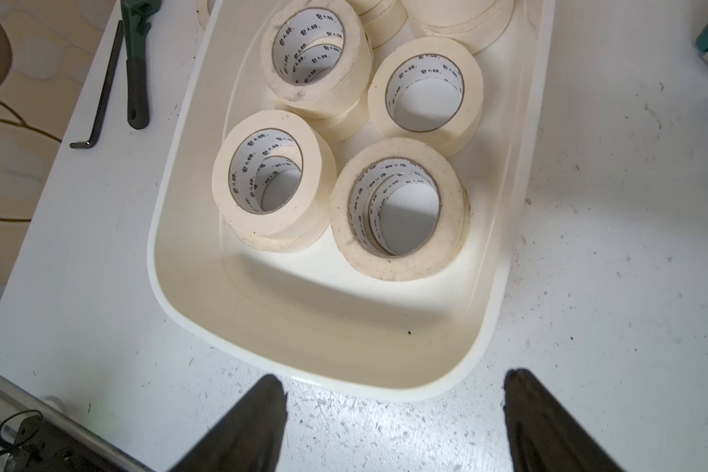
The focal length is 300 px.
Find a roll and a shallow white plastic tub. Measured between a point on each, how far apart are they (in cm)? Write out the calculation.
Roll: pixel (423, 58), depth ≈ 31.6 cm
Shallow white plastic tub: pixel (360, 335), depth ≈ 31.1 cm
Offset across the image ≈ 27.4 cm
Depth offset = 31.6 − 31.1 = 0.5 cm
Straight-line distance = √(offset across the image² + depth offset²) = √(27.4² + 0.5²) = 27.4 cm
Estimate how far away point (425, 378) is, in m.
0.219
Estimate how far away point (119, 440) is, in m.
0.362
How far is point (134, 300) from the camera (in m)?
0.389
